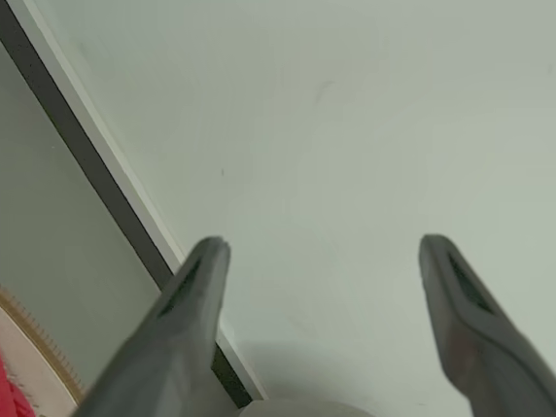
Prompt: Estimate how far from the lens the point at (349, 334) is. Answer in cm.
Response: 75.8 cm.

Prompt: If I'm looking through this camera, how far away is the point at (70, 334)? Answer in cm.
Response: About 62.1 cm from the camera.

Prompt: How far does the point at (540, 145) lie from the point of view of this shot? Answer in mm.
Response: Roughly 531 mm.

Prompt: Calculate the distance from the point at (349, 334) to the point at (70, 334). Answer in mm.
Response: The distance is about 407 mm.

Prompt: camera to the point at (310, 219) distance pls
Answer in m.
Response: 0.657 m, roughly.

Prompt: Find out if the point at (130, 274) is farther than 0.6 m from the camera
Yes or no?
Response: Yes

